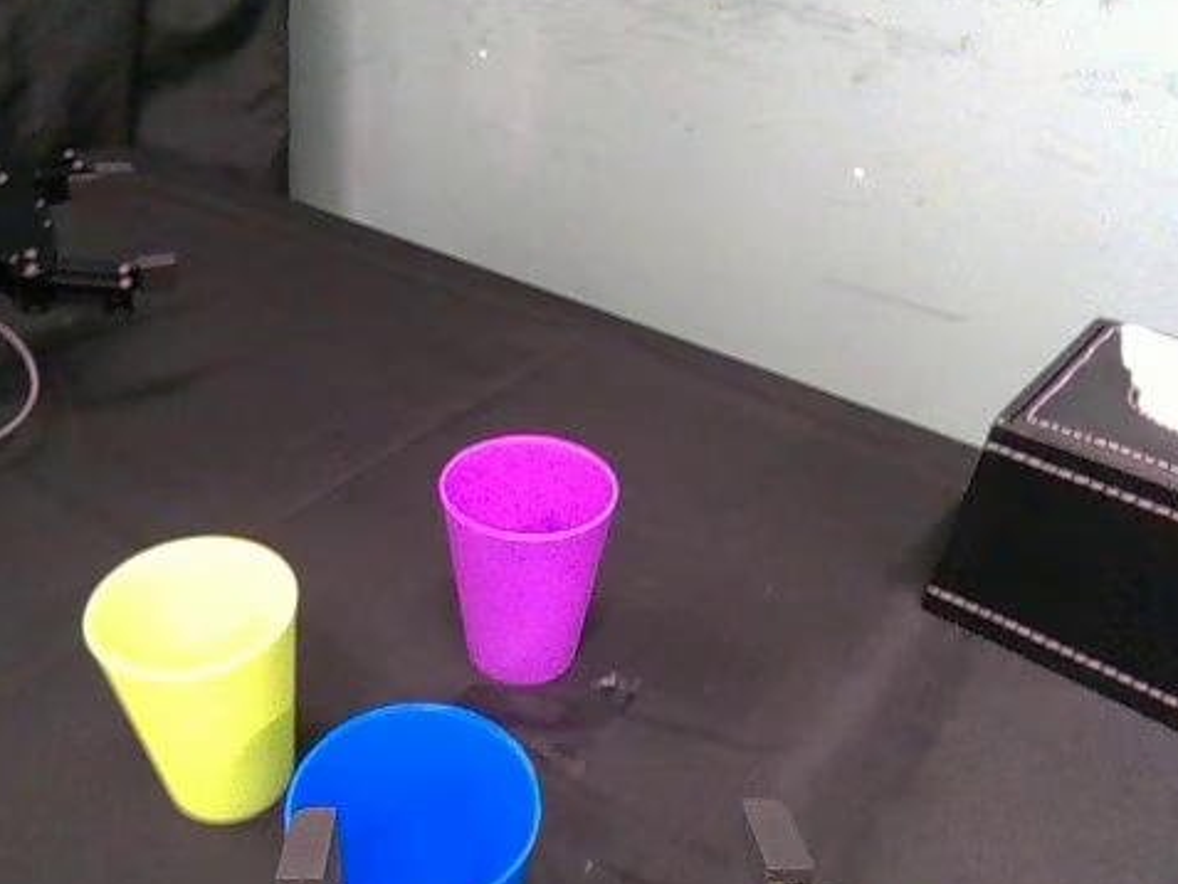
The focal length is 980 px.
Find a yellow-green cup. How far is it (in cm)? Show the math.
Position in the image: (188, 623)
Edge pixels: (184, 810), (192, 539)
Size in the image = sqrt((192 - 184)^2 + (810 - 539)^2) = 271 px
True size: about 9.2 cm
Depth = focal length * true size / size in the image = 980 * 9.2 / 271 = 33.3 cm
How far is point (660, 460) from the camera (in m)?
0.511
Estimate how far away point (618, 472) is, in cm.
50.0
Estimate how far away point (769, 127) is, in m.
0.783
